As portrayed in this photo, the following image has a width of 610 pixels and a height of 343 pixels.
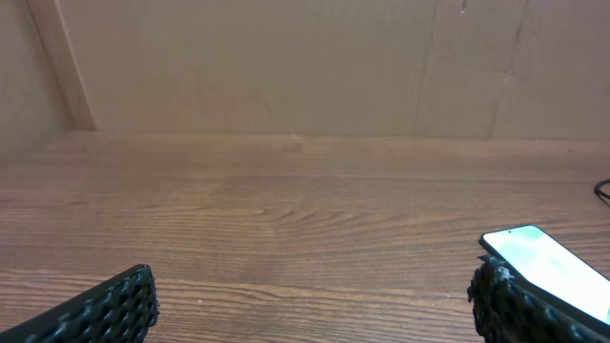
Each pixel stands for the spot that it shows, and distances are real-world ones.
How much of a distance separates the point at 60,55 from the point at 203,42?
0.287m

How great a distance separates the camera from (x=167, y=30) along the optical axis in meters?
0.552

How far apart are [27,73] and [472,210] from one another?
0.788 meters

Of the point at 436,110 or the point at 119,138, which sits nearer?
the point at 436,110

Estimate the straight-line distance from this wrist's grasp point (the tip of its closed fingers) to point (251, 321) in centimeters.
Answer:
20.4

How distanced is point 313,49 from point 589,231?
1.545 ft

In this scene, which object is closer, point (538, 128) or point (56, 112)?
point (538, 128)

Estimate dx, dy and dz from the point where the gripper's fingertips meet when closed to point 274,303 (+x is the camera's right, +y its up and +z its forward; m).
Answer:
(-0.028, -0.087, 0.189)

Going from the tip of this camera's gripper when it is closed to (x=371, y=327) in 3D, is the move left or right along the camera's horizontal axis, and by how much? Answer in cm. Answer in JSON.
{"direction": "right", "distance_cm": 5.7}

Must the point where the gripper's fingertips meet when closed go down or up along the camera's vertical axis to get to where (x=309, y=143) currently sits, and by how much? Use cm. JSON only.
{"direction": "up", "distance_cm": 8.8}

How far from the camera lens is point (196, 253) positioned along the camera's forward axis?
1.115 ft

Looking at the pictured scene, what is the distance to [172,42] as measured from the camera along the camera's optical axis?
1.838ft

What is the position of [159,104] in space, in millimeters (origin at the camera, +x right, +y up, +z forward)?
(-293, 136, 619)

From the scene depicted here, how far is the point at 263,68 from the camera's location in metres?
0.571

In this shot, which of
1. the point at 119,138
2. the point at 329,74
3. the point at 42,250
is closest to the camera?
the point at 42,250

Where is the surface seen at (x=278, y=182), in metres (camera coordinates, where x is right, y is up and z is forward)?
(-0.041, -0.016, 0.467)

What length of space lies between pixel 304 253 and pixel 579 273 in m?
0.269

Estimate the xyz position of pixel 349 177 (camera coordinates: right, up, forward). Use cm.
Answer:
(6.6, -0.9, 47.5)

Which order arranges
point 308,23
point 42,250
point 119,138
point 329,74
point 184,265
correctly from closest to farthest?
point 184,265 → point 42,250 → point 308,23 → point 329,74 → point 119,138

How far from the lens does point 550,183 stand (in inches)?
17.79

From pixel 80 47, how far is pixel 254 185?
444mm

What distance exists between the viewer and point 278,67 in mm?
569

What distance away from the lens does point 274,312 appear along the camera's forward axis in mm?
276

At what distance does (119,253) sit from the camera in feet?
1.122

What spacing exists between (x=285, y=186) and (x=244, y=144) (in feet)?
0.572

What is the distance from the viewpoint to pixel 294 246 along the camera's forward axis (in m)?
0.349

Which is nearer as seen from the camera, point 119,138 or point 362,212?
point 362,212
